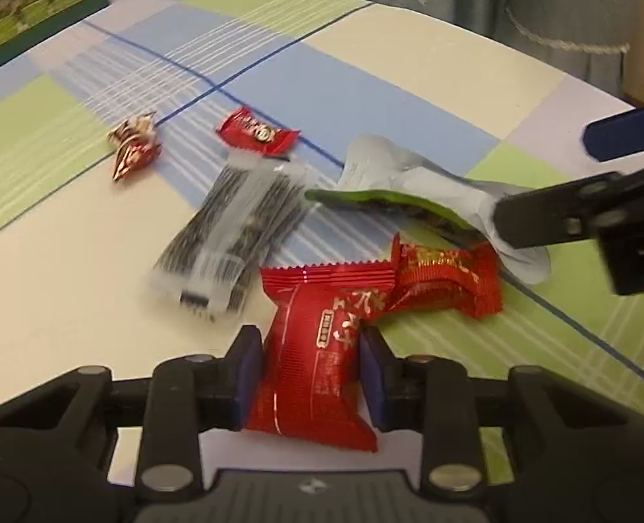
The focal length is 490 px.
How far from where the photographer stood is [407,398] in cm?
10.1

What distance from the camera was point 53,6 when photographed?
40.6 centimetres

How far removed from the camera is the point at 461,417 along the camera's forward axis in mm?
80

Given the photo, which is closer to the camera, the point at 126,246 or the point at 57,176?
the point at 126,246

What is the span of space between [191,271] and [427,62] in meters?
0.22

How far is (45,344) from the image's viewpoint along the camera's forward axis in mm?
199

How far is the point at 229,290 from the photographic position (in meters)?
0.19

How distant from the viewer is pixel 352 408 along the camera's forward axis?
0.475 feet

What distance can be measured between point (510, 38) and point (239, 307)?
1298mm

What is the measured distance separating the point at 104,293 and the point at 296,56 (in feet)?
0.69

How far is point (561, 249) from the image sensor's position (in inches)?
8.03

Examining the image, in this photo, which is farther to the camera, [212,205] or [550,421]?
[212,205]

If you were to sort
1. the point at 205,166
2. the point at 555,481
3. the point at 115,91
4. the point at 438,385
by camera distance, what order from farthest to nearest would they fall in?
1. the point at 115,91
2. the point at 205,166
3. the point at 438,385
4. the point at 555,481

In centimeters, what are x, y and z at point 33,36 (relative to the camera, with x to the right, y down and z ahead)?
(-30.1, -22.7, 40.8)

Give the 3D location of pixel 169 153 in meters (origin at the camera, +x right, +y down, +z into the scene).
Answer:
(-0.089, -0.062, 0.273)

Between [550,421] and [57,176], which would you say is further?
[57,176]

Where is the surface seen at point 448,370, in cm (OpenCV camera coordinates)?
(2.7, 2.3, 10.1)

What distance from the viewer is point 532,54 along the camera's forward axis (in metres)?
1.12

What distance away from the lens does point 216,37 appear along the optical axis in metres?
0.36

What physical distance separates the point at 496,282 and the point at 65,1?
49.2cm

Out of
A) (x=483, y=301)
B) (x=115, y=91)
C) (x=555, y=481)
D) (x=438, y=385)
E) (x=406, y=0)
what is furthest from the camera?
(x=406, y=0)

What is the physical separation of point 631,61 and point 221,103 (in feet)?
4.77

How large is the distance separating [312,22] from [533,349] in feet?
0.98
